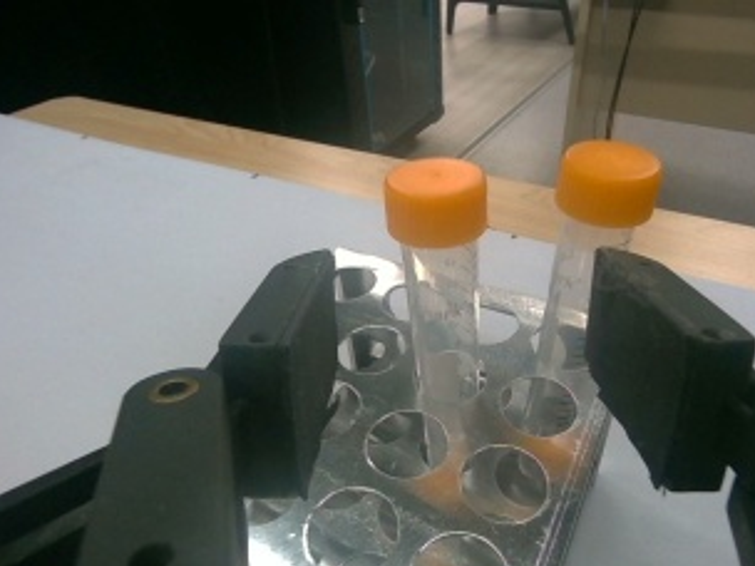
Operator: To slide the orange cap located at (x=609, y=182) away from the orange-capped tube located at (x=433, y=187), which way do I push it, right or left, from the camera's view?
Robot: right
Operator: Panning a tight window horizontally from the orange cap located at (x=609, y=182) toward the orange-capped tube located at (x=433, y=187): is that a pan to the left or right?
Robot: left
